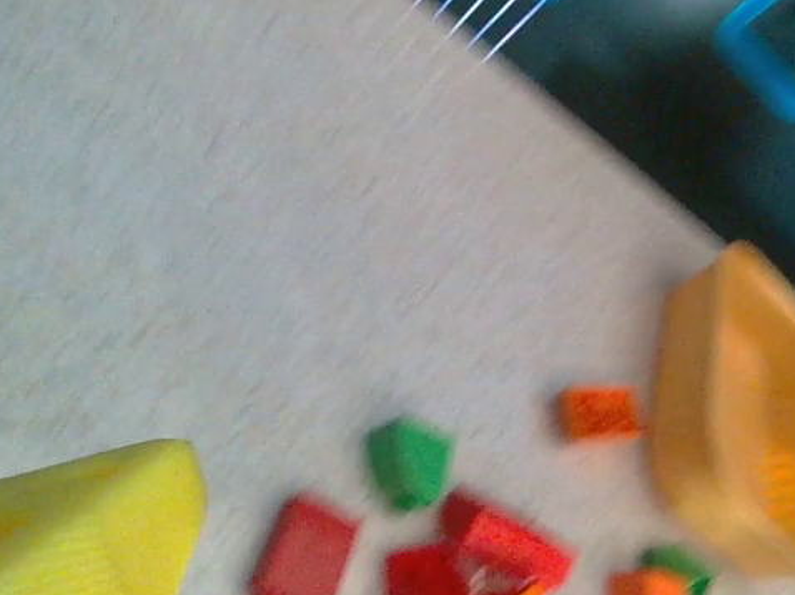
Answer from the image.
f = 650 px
An instruction says 'move ___ from the orange brick at pixel (597, 413) to reach the green curved brick at pixel (409, 454)' in the camera's view. Which word would make it wrong, left or right? -> right
Which direction in the camera image, left or right, would you advise sending the gripper so it ends up farther from the red lego at pixel (298, 575)? -> right
In standard image coordinates, where y grows downward, which of the red lego at pixel (298, 575) or the green curved brick at pixel (409, 454) has the smaller y value? -> the green curved brick
A pointer held at the orange brick at pixel (597, 413) should indicate the green curved brick at pixel (409, 454). Which way in the image does it aim horizontally, left or right? -> left
After a quarter turn clockwise of the image, which of the orange brick at pixel (597, 413) or the red lego at pixel (298, 575) lies closer to the right edge? -> the orange brick
